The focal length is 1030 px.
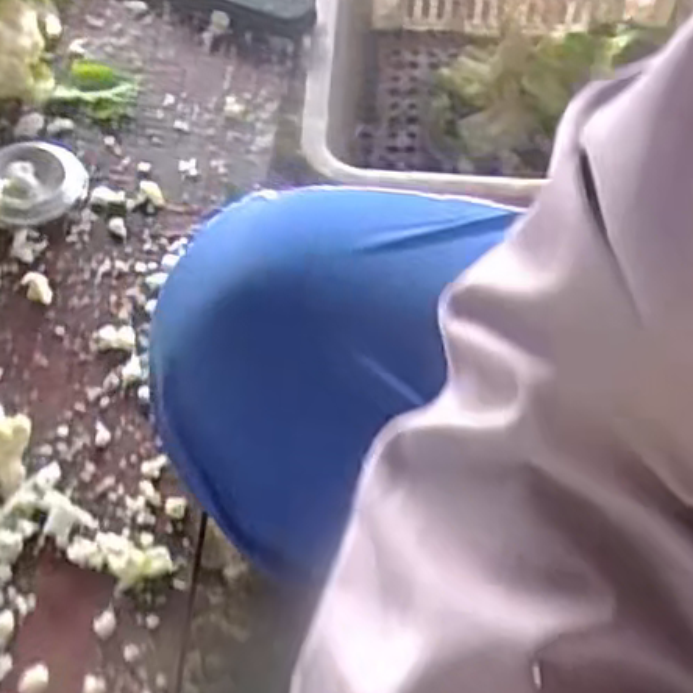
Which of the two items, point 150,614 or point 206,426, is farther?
point 150,614

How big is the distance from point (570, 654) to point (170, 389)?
21.7 centimetres

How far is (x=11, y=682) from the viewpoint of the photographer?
457 millimetres

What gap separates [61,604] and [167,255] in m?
0.210

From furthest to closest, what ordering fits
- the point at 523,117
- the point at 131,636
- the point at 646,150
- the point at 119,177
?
the point at 523,117 > the point at 119,177 > the point at 131,636 > the point at 646,150

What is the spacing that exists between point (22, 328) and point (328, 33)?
0.299 meters

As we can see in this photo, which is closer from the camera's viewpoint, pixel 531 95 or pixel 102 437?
pixel 102 437

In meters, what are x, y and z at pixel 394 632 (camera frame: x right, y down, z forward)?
(0.012, 0.076, 0.282)

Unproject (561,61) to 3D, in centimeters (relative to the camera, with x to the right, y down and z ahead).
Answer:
(21.4, -28.4, 102.1)

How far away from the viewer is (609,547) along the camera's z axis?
282 millimetres

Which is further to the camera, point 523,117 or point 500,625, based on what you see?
point 523,117

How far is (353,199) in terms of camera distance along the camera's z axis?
451 millimetres

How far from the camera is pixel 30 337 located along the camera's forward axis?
559 mm

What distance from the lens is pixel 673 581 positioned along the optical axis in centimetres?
28.5

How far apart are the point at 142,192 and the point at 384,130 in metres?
0.515

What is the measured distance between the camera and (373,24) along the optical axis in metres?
1.190

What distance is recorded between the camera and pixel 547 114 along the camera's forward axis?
1.004 m

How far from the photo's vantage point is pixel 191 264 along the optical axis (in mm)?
435

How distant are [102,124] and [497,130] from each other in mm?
473

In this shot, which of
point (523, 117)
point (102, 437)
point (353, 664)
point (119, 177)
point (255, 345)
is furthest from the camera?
point (523, 117)

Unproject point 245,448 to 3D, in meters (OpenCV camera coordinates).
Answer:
(-0.042, 0.042, 0.427)

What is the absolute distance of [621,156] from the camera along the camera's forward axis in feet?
0.864

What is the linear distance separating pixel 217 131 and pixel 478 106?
1.577ft
